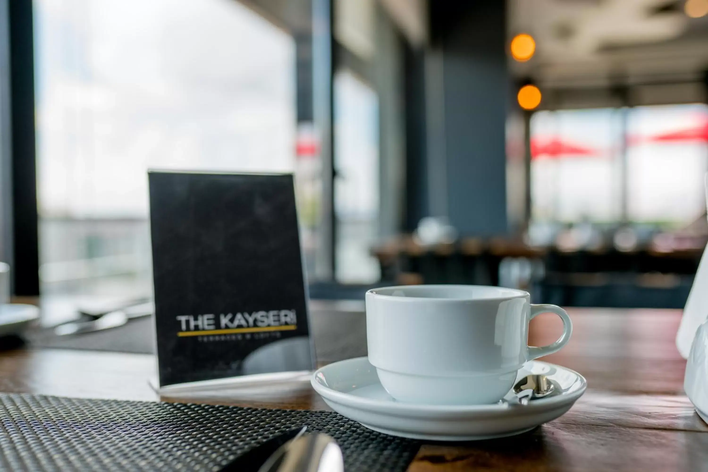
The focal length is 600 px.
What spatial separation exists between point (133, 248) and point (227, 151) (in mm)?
870

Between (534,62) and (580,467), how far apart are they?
8714 mm

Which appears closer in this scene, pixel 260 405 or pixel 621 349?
pixel 260 405

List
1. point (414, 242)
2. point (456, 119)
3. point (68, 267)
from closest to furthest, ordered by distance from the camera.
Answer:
point (68, 267)
point (414, 242)
point (456, 119)

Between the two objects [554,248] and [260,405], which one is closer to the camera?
[260,405]

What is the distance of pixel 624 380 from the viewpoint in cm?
60

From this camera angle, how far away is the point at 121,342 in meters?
0.81

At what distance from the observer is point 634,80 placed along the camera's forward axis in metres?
8.93

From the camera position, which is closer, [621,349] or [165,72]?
[621,349]

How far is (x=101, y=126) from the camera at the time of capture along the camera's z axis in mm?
3262

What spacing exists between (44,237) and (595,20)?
6470mm

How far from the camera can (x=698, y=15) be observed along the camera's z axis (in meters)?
6.31

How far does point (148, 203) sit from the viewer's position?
0.59 meters

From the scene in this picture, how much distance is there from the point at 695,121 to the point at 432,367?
10.2 m

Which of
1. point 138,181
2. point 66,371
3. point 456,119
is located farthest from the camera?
point 456,119

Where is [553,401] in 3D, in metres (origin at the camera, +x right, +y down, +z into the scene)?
(0.13, 0.10, 0.37)

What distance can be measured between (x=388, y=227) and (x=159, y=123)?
2.38 m

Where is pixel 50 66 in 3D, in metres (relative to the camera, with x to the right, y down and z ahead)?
(-1.23, -0.68, 2.40)

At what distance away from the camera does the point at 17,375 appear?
0.63m

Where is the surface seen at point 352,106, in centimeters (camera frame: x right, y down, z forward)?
(-1, -91, 421)

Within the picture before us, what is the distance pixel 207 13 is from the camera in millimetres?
3508

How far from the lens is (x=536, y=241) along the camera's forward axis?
541 cm

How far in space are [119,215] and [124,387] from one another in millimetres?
3289
